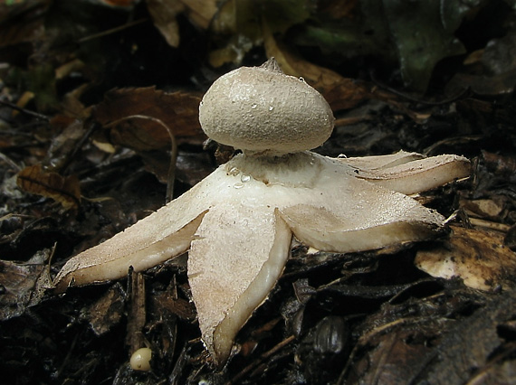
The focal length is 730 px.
Q1. Is the thin twig at (172, 150) nearer to the point the photo was taken from than the surface at (269, 322)?
Options: No | Yes
A1. No

Q2. How far off is the dry curled leaf at (321, 77) from whoever took this picture?
Options: 107 millimetres | 176 millimetres
A2. 176 millimetres

Q3. Which one is closer to the lens, the surface at (38, 275) or the surface at (460, 126), in this image?
Options: the surface at (38, 275) | the surface at (460, 126)
A3. the surface at (38, 275)

Q4. How far is the dry curled leaf at (321, 77) located from the thin twig at (172, 150)?
Options: 87 millimetres | 417 millimetres | 191 millimetres | 40 millimetres
A4. 40 millimetres

